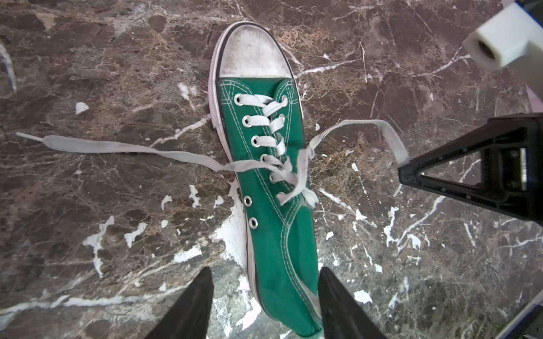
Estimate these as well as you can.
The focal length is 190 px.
- How far is the spot at pixel (38, 230) from me, looking through this camera? Measure in centimeters. Roughly is fine. Leave out the unit.
= 15
- The spot at pixel (344, 141) and the spot at pixel (115, 186): which of them is farther from the lens?
= spot at pixel (344, 141)
- the depth at the spot at pixel (174, 169)? Measure in centimeters. Roughly is fine. Leave out the unit.
= 18
